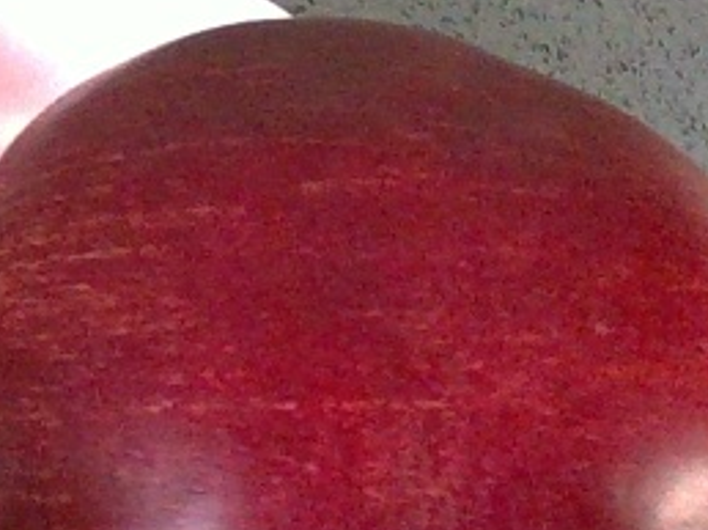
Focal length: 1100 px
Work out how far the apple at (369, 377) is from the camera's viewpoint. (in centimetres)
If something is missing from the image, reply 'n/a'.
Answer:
That's 7.0 centimeters.
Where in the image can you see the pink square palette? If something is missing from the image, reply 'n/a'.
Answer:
n/a
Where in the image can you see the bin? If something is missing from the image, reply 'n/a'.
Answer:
n/a
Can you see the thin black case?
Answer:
no
